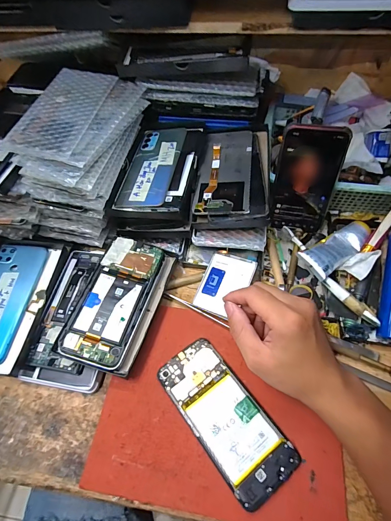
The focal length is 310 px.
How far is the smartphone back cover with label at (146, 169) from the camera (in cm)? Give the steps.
Opposite edges: (163, 129), (137, 208)
Real size across the view ≈ 11.7 cm
Size in the image = √((163 - 137)² + (208 - 129)²) = 83 px
Depth = focal length × real size / size in the image = 310 × 11.7 / 83 = 43.7 cm
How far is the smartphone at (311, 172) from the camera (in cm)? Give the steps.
Opposite edges: (320, 125), (292, 231)
Real size across the view ≈ 14.4 cm
Size in the image = √((320 - 292)² + (231 - 125)²) = 110 px
Depth = focal length × real size / size in the image = 310 × 14.4 / 110 = 40.6 cm
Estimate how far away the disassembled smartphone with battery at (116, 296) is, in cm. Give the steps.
Opposite edges: (137, 241), (85, 364)
Real size across the view ≈ 16.5 cm
Size in the image = √((137 - 85)² + (364 - 241)²) = 134 px
Depth = focal length × real size / size in the image = 310 × 16.5 / 134 = 38.2 cm
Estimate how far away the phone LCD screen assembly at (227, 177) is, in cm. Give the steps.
Opposite edges: (224, 132), (220, 215)
Real size across the view ≈ 11.3 cm
Size in the image = √((224 - 220)² + (215 - 132)²) = 83 px
Depth = focal length × real size / size in the image = 310 × 11.3 / 83 = 42.2 cm
